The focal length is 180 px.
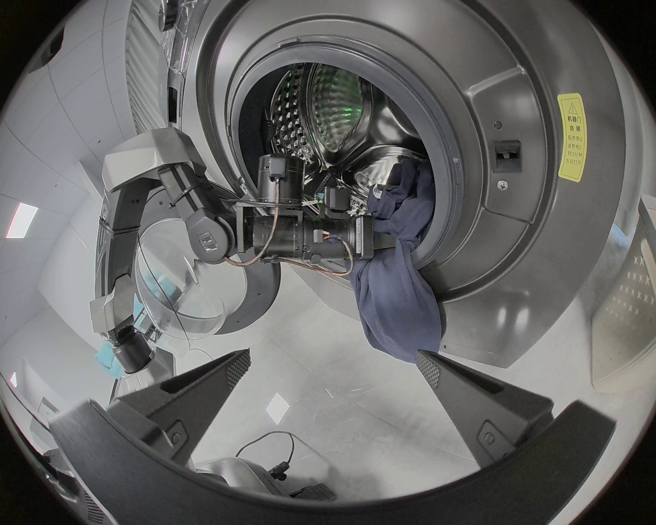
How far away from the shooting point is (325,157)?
18.96 inches

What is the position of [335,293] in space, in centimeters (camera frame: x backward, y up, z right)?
(-48.8, -8.9, 1.8)

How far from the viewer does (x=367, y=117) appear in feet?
1.07

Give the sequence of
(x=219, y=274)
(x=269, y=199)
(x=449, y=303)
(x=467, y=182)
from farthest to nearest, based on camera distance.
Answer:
1. (x=219, y=274)
2. (x=449, y=303)
3. (x=269, y=199)
4. (x=467, y=182)

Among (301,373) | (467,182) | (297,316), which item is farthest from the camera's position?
(297,316)

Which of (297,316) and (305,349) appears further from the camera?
(297,316)

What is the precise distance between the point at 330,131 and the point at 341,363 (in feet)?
2.24

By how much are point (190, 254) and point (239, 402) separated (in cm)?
69.6

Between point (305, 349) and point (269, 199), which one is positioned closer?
point (269, 199)

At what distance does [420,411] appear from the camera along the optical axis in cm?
31.7

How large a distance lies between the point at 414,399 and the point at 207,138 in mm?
711

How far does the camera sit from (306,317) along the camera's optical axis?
0.75 m

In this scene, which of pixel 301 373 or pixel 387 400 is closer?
pixel 387 400

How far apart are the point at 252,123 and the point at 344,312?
0.59m

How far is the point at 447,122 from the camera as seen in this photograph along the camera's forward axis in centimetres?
8.1

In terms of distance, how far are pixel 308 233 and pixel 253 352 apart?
827mm

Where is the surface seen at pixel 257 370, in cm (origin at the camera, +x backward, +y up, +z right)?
(-67.1, -47.8, -31.3)

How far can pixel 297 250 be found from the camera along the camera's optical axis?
0.606 feet

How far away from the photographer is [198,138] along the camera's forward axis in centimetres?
23.4

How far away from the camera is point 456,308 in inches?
8.35

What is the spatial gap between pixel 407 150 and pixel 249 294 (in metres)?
0.52

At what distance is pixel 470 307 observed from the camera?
19.3 centimetres

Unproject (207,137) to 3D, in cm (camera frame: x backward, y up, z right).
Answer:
(-22.6, 21.1, -20.6)
